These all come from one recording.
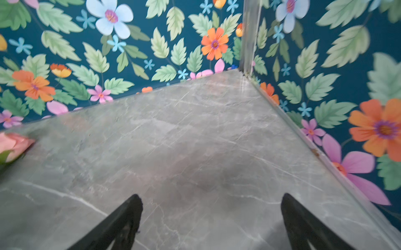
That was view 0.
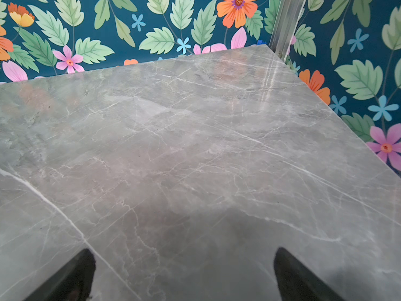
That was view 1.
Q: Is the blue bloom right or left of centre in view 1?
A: left
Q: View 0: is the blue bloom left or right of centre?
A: left
